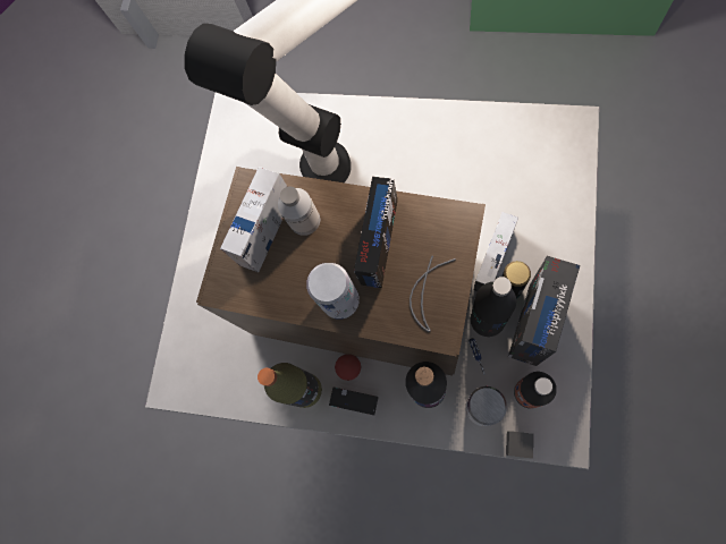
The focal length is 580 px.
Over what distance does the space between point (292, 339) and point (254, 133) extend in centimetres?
56.3

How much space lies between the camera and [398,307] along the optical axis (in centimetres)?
97.4

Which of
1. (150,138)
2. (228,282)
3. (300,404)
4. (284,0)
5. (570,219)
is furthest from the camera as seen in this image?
(150,138)

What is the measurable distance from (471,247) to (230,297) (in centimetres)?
42.8

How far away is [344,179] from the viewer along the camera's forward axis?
1382mm

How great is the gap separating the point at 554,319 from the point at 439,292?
0.226 metres

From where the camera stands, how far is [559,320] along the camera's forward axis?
103.0 cm

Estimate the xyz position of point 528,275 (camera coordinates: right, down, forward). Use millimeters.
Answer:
(327, 8, 1144)

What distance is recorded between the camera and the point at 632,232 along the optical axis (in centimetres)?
222.0

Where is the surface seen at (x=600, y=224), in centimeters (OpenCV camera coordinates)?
(92.4, -18.3, 224.4)

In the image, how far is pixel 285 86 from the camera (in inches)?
39.25

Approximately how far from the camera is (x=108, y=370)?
233.7 cm

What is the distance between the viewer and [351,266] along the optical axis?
1.004 metres

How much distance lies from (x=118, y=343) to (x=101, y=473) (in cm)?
50.1

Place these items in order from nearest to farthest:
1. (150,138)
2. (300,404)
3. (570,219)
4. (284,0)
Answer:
(284,0)
(300,404)
(570,219)
(150,138)

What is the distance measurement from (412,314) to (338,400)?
361 mm

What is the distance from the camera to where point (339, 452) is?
2135mm

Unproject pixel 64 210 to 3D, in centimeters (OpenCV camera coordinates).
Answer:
(-133.0, -27.5, 256.8)

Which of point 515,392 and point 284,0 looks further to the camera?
point 515,392

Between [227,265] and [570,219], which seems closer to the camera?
[227,265]

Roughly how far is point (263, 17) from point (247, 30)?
33mm

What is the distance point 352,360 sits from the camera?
48.23 inches
